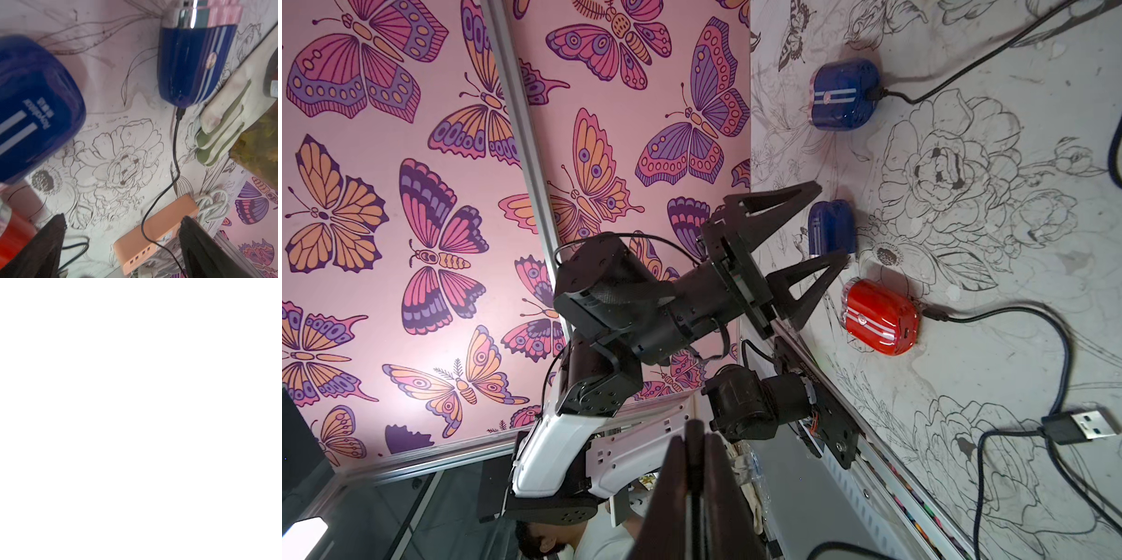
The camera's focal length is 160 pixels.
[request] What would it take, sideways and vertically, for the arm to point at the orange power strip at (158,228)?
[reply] Right 56 mm; down 148 mm.
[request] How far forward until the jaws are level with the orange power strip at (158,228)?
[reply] Approximately 97 mm.
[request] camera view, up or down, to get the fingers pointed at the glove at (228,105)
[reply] Up.
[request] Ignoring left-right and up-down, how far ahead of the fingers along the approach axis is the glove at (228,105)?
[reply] Approximately 123 mm.
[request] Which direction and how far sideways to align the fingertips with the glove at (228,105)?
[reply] Right 129 mm.
